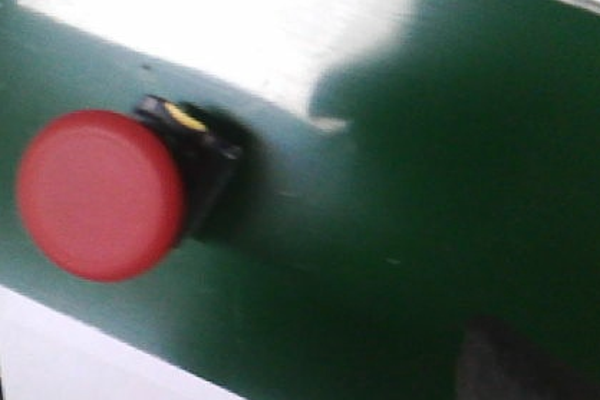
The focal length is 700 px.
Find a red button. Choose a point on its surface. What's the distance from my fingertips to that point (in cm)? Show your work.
Where the fingertips would meet: at (236, 380), depth ≈ 11.7 cm
Red button: at (99, 179), depth ≈ 14.6 cm
Forward = object depth − fingertip depth = 14.6 − 11.7 = 2.9 cm
Right of the fingertips ≈ -2.8 cm
Down from the fingertips ≈ -3.4 cm
Distance = √(forward² + right² + down²) = √(2.9² + (-2.8)² + (-3.4)²) = 5.3 cm
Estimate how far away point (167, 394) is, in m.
0.319
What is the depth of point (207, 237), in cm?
23.1
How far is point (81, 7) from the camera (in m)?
0.232
